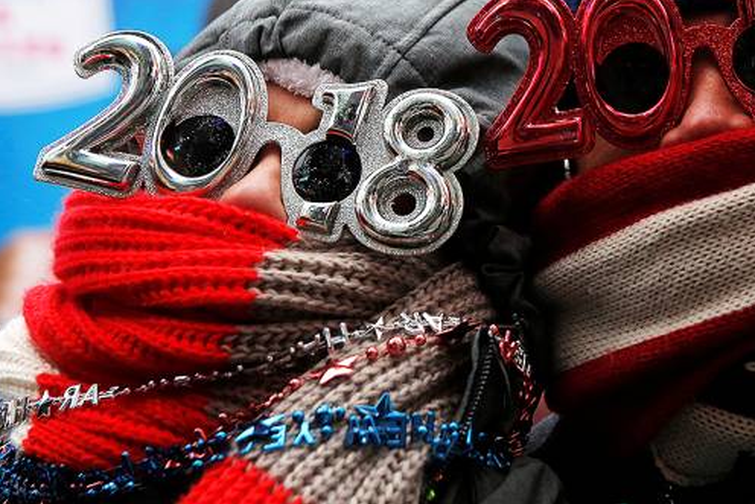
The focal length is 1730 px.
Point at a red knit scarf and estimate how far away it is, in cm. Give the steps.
Pixel: (222, 322)
Edges: (31, 294), (428, 454)
Apparent size = √((428 − 31)² + (454 − 294)²) = 428 px
Actual size ≈ 17.6 cm
Depth = focal length × actual size ÷ apparent size = 1730 × 17.6 ÷ 428 = 71.1 cm
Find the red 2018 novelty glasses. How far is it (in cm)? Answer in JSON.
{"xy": [655, 49], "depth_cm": 75.7}
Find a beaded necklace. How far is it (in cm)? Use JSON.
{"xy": [245, 427], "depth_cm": 70.2}
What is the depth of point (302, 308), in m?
0.713
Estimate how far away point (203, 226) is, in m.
0.723
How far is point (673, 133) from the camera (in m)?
0.752
